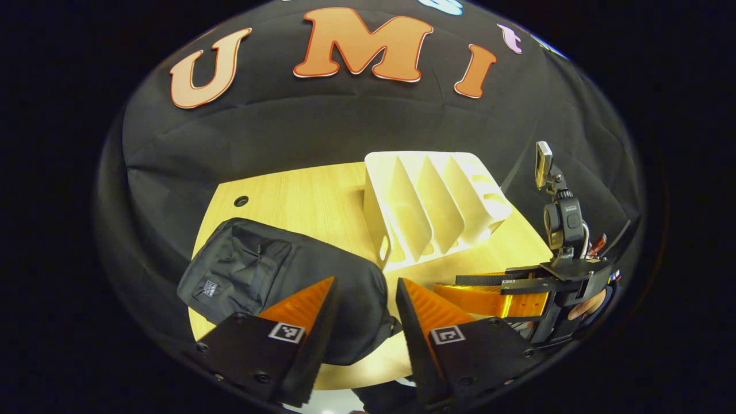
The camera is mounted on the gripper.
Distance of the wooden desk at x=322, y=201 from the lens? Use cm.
About 54.0 cm.
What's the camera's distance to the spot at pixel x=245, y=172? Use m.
Its depth is about 0.573 m.
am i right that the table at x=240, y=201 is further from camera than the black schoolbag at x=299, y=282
Yes
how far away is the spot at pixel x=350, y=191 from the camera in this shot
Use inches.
22.9 in from the camera.
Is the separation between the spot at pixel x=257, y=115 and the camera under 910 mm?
Yes
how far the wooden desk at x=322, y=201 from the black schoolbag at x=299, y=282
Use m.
Around 0.292 m, point to point.
